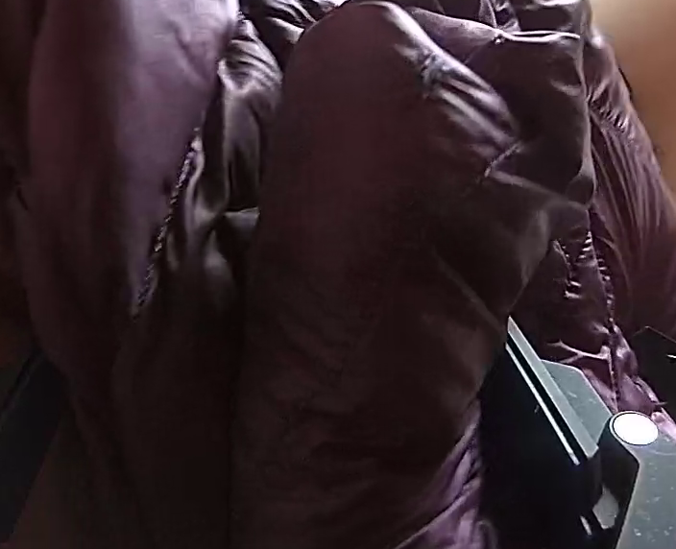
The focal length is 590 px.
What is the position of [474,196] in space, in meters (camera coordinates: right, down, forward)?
(0.019, -0.010, 0.079)

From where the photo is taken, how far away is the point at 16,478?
0.076 meters

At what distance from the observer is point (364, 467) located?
0.084m

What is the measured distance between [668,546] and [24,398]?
9.2 cm

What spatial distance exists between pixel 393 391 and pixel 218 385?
0.090 ft

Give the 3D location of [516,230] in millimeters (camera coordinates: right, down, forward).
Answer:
(25, -6, 82)

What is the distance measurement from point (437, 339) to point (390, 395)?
0.010 meters

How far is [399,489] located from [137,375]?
4.3 centimetres

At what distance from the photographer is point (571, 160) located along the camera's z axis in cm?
8.5

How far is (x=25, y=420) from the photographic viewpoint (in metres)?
0.081

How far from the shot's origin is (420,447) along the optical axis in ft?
0.278

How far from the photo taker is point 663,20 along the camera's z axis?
7.462 feet

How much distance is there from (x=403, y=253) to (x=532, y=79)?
33 mm

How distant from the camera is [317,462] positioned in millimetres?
84

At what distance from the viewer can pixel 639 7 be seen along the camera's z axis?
7.287ft

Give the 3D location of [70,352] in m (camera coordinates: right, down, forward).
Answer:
(-0.044, 0.015, 0.093)

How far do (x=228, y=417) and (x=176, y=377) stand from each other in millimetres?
10

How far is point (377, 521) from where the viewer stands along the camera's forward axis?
0.083 metres
